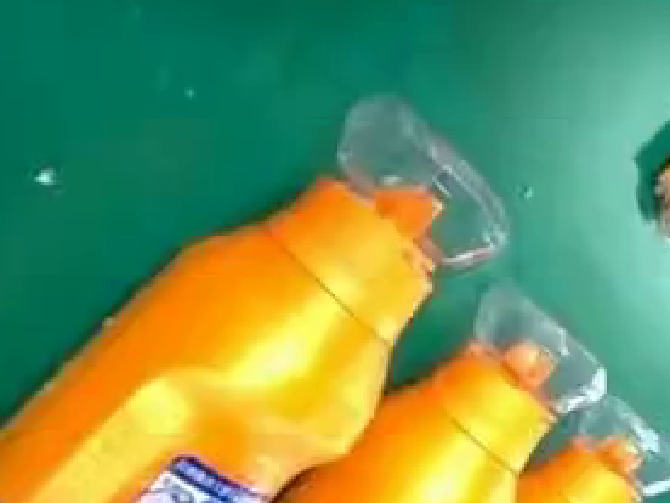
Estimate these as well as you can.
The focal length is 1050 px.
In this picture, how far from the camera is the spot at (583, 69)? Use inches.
15.1

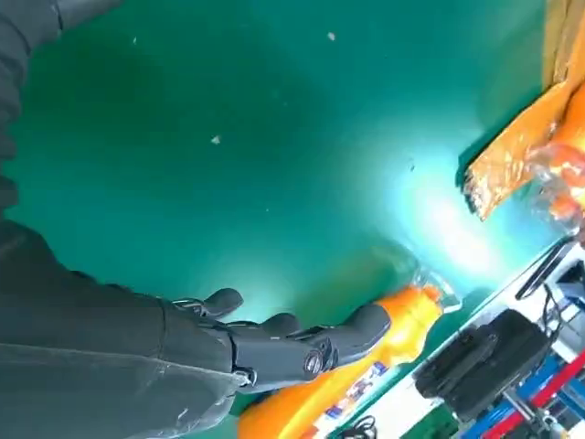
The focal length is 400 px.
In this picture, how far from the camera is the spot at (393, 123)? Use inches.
11.3

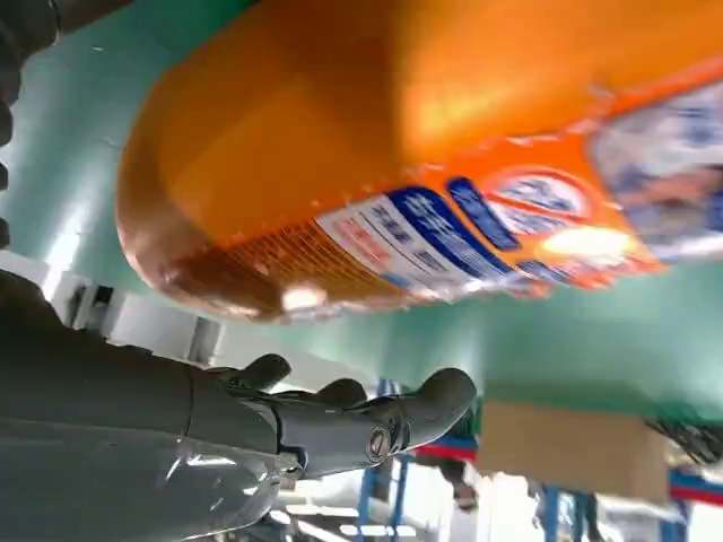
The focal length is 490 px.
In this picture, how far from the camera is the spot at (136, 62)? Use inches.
6.1

